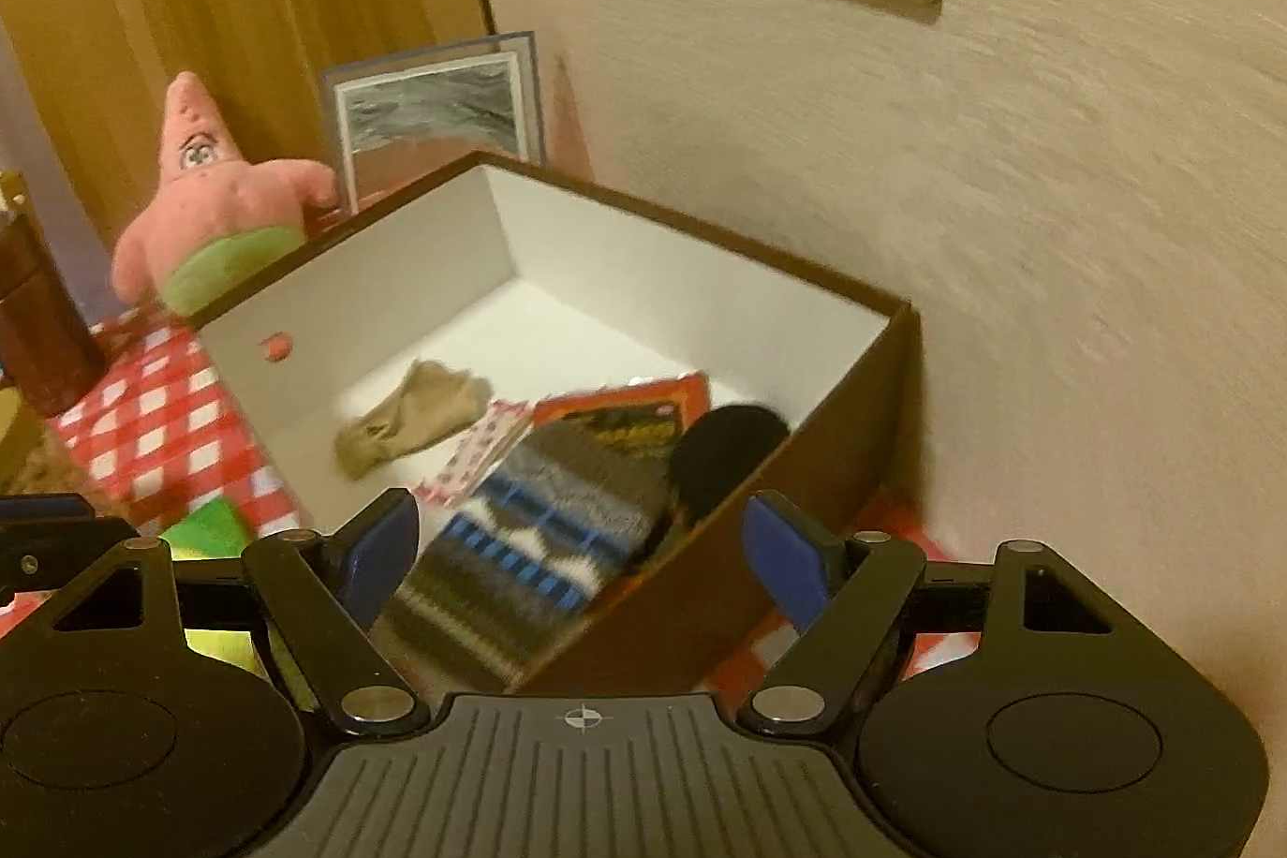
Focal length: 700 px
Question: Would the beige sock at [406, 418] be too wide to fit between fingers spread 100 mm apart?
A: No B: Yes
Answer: A

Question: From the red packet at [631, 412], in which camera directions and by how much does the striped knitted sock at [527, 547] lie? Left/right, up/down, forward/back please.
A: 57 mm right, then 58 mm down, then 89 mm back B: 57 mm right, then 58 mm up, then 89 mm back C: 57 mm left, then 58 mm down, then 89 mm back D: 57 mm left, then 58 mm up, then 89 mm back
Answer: C

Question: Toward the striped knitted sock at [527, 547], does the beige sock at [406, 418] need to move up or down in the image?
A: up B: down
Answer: B

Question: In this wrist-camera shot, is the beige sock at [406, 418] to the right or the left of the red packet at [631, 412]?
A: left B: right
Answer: A

